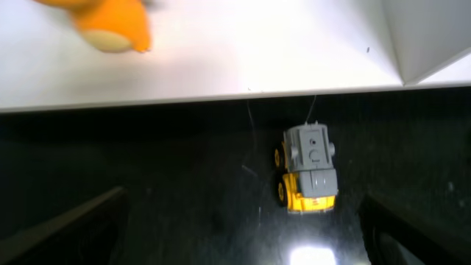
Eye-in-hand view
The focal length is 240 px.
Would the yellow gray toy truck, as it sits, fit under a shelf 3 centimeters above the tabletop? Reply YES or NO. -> NO
